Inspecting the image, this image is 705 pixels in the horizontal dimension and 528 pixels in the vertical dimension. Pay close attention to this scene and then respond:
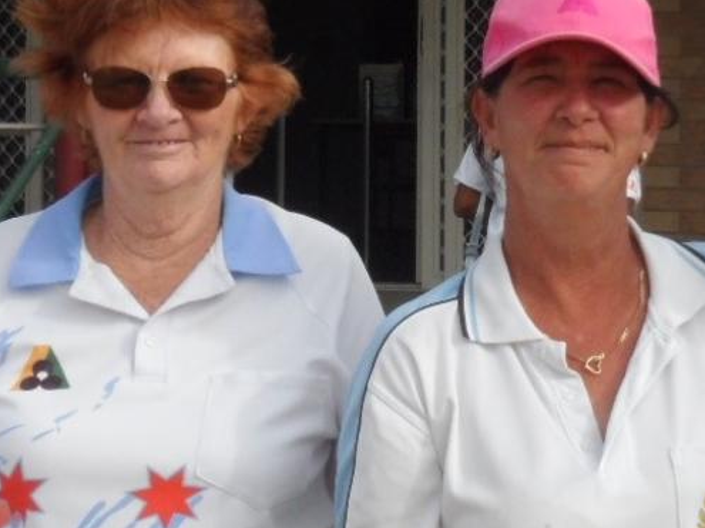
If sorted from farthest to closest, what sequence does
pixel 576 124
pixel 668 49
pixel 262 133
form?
1. pixel 668 49
2. pixel 262 133
3. pixel 576 124

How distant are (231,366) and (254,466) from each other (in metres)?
0.16

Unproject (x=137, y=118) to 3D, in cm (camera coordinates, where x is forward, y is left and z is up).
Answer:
(328, 31, 21)

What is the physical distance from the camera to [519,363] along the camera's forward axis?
2916 millimetres

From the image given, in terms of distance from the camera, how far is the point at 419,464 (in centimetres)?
288

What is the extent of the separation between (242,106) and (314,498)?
0.61 metres

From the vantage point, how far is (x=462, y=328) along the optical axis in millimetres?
2951

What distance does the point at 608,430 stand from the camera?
285 cm

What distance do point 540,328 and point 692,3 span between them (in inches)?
308

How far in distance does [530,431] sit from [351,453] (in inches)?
9.6

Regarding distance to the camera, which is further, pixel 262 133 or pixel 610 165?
pixel 262 133

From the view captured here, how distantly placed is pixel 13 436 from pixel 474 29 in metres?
8.19

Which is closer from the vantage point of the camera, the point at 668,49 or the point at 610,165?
the point at 610,165

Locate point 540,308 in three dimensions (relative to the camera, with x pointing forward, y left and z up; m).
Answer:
(2.98, -0.25, -0.06)

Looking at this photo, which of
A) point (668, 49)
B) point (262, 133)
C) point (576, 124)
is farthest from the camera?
point (668, 49)

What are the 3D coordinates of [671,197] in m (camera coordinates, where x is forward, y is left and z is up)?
(10.59, -1.51, 0.32)

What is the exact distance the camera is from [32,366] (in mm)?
3258

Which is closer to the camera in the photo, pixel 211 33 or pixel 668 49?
pixel 211 33

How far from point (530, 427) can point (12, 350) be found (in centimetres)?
84

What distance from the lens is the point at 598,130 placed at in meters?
2.91

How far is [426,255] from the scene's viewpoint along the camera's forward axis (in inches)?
438

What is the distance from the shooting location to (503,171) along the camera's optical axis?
3114mm

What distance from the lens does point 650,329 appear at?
294cm
